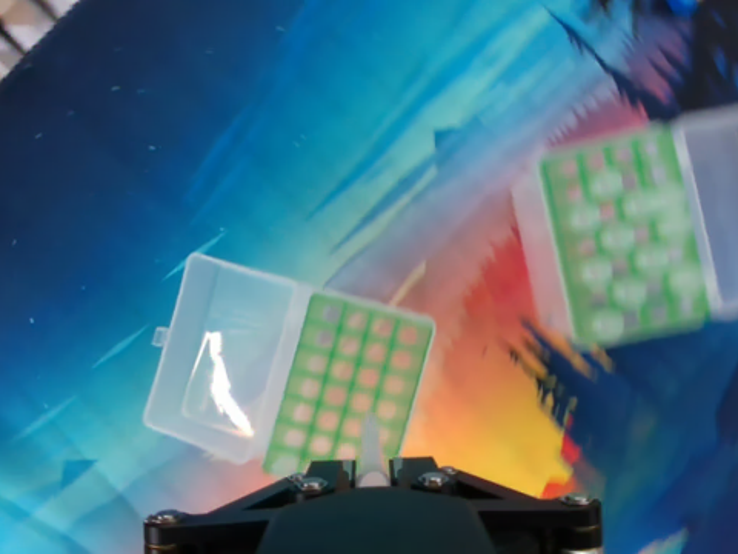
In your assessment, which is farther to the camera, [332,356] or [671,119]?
[671,119]

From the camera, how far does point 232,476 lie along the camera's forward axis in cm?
59.1

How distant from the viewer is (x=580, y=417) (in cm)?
58.1

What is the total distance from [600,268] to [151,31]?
41.8 centimetres

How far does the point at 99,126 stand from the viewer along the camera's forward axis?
1.959ft

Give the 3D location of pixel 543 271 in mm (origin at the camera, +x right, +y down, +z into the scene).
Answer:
(133, -4, 525)

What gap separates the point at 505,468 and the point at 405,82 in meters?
0.336

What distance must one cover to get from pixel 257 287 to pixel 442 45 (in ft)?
0.839

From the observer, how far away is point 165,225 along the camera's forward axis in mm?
595

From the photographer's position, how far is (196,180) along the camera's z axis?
594 millimetres

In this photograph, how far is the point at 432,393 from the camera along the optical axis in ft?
1.922

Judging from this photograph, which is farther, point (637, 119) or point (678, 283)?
point (637, 119)

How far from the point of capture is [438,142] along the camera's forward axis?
587 millimetres

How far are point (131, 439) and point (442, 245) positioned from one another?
1.021 ft

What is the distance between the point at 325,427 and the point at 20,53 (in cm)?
42.0

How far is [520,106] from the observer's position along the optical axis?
1.916ft

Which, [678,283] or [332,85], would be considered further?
[332,85]

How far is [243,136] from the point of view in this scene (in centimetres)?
59.3

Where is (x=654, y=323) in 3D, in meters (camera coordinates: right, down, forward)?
(0.184, 0.030, 0.446)

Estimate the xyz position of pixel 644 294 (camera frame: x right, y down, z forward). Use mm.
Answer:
(176, 11, 440)

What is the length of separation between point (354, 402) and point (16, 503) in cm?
34.1
